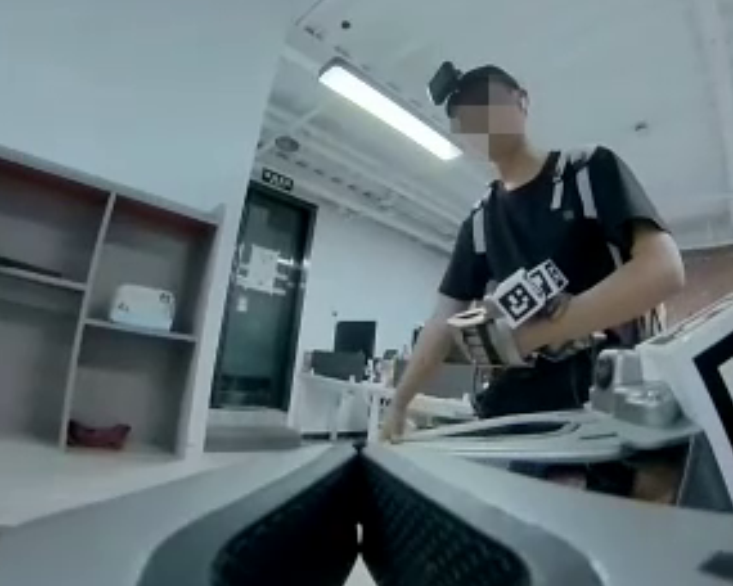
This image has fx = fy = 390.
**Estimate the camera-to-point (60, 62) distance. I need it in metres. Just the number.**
0.75

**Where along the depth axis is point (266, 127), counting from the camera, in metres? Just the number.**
3.23

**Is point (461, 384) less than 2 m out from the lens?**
no

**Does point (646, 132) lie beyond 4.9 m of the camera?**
no

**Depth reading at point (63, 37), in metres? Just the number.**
0.75

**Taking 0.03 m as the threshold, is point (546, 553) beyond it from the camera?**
yes

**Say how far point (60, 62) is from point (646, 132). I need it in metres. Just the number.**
3.79

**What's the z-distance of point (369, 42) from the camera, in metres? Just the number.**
2.28

